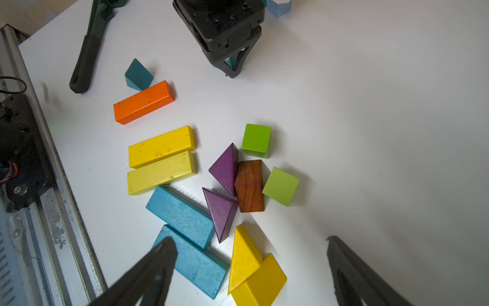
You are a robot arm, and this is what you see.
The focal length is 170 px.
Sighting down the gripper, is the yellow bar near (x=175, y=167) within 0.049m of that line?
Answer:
No.
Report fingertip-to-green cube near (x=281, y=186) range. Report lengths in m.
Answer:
0.094
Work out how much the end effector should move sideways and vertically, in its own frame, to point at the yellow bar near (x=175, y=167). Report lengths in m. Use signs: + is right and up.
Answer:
(-0.092, -0.029)
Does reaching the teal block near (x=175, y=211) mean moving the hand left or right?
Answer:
left
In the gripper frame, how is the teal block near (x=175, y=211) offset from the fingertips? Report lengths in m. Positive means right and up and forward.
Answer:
(-0.086, -0.065, 0.092)
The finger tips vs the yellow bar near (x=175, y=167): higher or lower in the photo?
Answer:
Lower.
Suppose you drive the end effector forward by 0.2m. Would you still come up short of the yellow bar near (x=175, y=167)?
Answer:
No.
